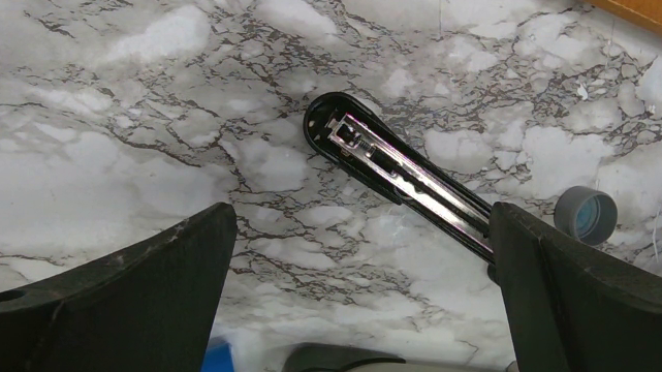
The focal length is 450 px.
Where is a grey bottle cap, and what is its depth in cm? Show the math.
Pixel: (584, 217)
Opposite edges: (558, 199), (615, 228)
Span in pixels = √((615 − 558)² + (228 − 199)²) = 64 px
True span ≈ 3.7 cm
Depth = focal length × true span ÷ span in pixels = 450 × 3.7 ÷ 64 = 26.0 cm
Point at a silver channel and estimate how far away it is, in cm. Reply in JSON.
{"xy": [368, 143], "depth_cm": 20.0}
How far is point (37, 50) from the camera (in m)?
0.168
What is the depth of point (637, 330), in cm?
6.7
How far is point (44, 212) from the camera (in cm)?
17.7
